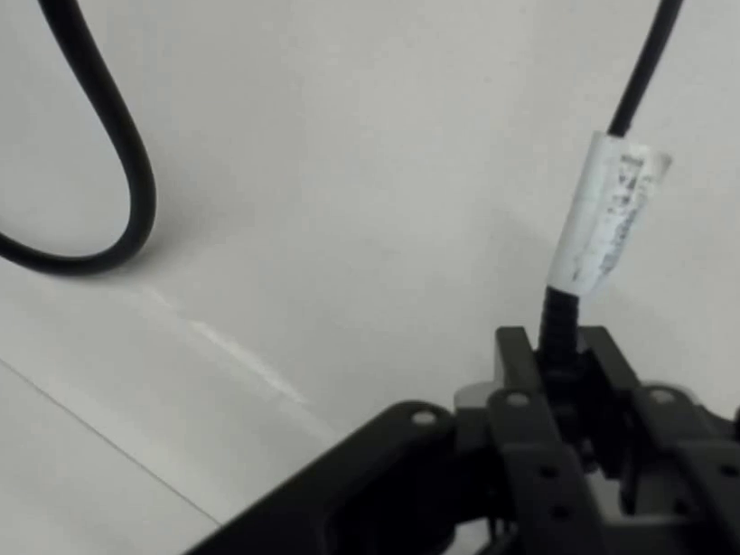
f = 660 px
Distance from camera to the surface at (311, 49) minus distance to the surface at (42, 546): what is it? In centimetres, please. Around -10.5 cm
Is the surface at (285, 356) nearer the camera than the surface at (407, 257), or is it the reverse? The surface at (407, 257)
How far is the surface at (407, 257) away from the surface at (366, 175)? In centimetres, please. Around 3.2 cm
